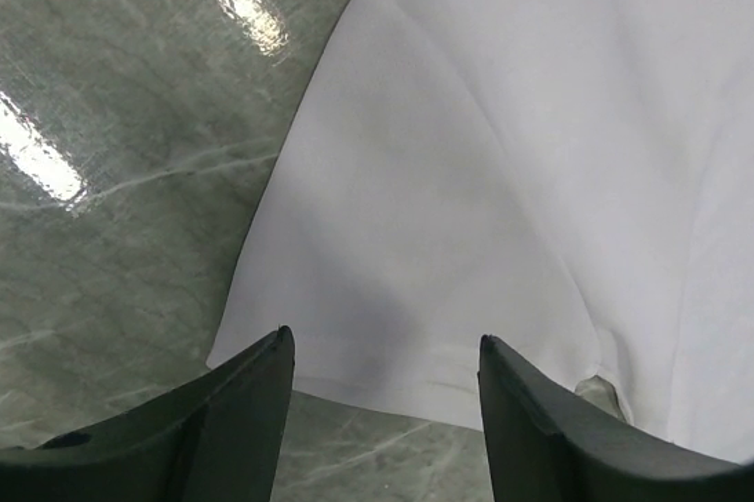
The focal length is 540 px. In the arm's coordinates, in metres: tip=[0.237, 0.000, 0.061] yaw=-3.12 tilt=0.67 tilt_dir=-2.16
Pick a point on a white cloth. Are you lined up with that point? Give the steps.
White cloth: at (571, 152)
Where the gripper would land if lowered straight down: (330, 284)
Error right in the picture ≈ 0.100 m
Error up in the picture ≈ 0.043 m
Picture right, in the arm's axes = (cos(yaw), sin(yaw)) = (cos(-3.12), sin(-3.12)) = (-1.000, -0.022)
Picture up, in the arm's axes = (-sin(yaw), cos(yaw)) = (0.022, -1.000)
Move = error right × picture right + error up × picture up = 0.100 × (-1.000, -0.022) + 0.043 × (0.022, -1.000) = (-0.099, -0.045) m
Target = tip + move = (0.237, 0.000) + (-0.099, -0.045) = (0.138, -0.045) m
Length of the move = √((-0.099)² + (-0.045)²) = 0.109 m
Lined up (within 0.02 m)? 0.109 ≥ 0.02, so no
